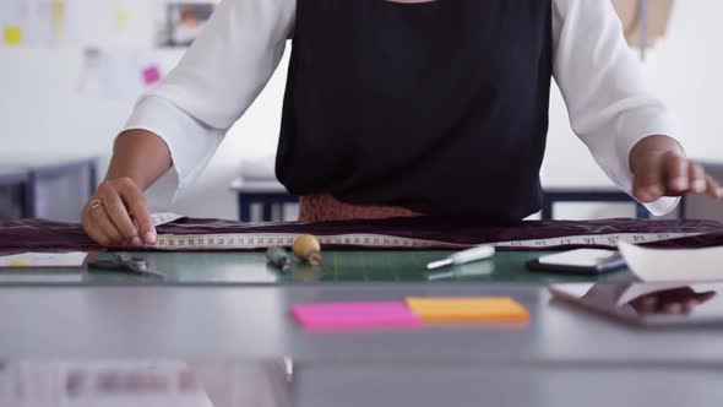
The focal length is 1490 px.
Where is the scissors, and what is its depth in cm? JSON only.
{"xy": [121, 264], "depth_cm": 121.5}
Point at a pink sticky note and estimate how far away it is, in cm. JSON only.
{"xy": [354, 316], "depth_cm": 100.4}
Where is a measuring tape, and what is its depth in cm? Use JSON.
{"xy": [398, 240], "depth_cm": 136.9}
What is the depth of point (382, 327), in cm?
98.5
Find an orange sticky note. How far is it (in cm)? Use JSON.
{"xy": [468, 309], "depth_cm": 102.0}
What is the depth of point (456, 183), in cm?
159.9
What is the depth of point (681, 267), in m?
1.173
